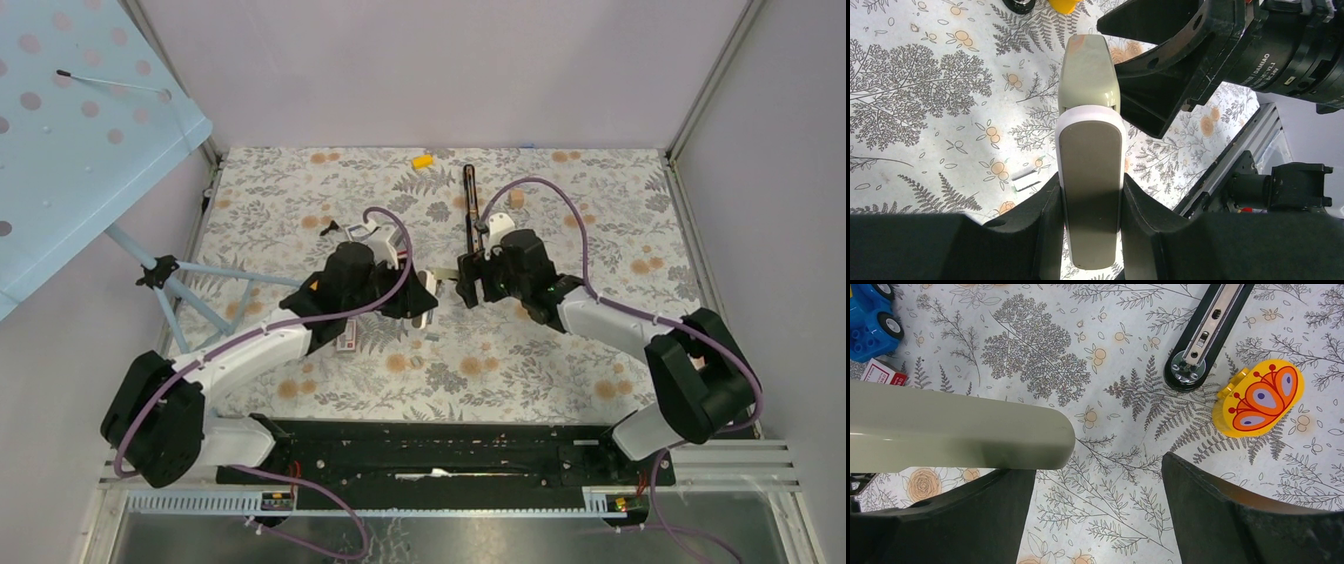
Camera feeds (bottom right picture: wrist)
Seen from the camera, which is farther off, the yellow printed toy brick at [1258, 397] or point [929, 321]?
Point [929, 321]
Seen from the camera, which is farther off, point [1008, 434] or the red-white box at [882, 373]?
The red-white box at [882, 373]
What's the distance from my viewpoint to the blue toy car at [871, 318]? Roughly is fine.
Approx. 25 cm
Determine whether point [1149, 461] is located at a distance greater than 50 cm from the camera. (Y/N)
N
